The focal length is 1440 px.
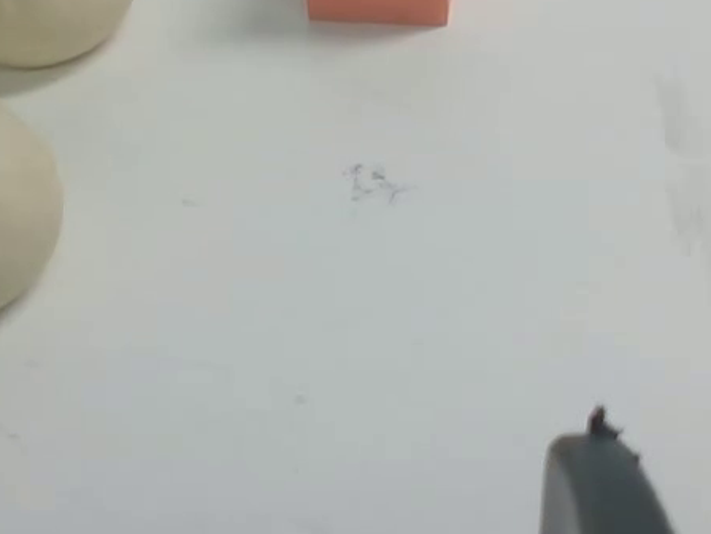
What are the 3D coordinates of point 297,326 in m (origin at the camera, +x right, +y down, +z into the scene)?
(-0.011, 0.012, 0.285)

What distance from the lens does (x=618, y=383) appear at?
273 millimetres

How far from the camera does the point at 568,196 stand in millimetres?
306

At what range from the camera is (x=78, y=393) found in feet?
0.906

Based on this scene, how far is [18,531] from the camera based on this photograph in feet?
0.838

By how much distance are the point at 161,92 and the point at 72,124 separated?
2.2 cm

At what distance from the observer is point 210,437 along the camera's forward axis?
0.878ft

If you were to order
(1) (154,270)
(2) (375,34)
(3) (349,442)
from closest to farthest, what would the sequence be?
(3) (349,442) < (1) (154,270) < (2) (375,34)

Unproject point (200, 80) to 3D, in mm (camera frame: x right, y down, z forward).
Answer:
(-36, -44, 338)

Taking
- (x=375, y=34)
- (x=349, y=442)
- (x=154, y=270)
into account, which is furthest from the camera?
(x=375, y=34)

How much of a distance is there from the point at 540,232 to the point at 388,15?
0.252ft

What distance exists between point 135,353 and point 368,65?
9.8 cm

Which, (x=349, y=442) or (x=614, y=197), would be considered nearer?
(x=349, y=442)

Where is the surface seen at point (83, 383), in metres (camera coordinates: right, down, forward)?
(-0.053, 0.023, 0.277)

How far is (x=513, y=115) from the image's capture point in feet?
1.061

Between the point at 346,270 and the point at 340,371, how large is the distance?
2.6 centimetres

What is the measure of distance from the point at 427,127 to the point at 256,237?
49 millimetres

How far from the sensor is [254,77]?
0.338m

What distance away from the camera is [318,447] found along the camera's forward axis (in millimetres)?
265

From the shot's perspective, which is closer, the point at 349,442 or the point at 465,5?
the point at 349,442

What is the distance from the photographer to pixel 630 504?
0.102m

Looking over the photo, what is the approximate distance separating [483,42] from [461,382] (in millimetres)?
101

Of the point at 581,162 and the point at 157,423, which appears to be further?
the point at 581,162
